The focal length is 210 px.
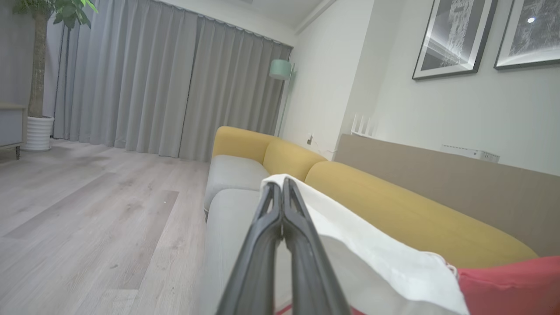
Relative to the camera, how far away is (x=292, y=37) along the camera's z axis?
3.390 meters

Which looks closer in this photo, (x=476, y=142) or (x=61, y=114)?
(x=476, y=142)

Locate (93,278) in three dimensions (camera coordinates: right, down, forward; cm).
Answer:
(-82.4, 49.2, 90.9)

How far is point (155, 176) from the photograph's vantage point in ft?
7.543

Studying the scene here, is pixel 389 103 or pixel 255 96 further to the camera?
pixel 255 96

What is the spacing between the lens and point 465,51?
1159 mm

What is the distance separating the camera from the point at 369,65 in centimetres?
171.1

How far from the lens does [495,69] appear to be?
1021mm

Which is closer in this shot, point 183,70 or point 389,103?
point 389,103

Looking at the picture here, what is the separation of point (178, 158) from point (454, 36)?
11.068 ft

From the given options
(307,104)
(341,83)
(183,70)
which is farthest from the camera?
(183,70)

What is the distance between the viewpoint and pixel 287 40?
337.6cm

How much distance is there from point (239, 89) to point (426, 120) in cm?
272.7

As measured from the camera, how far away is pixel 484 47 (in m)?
1.078

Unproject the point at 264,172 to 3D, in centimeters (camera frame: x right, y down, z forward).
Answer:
(-15.4, 5.2, 212.7)

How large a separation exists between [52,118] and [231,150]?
6.487 feet

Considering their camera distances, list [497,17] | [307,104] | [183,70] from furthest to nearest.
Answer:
[183,70]
[307,104]
[497,17]

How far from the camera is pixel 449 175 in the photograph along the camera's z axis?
91.7cm

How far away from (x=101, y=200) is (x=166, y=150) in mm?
1803

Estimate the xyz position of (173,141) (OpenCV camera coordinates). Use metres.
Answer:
(-1.623, -0.394, 3.243)

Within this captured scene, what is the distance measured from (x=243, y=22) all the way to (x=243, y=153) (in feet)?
6.741

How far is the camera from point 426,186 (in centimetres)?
101.4

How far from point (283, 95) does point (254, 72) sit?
577mm
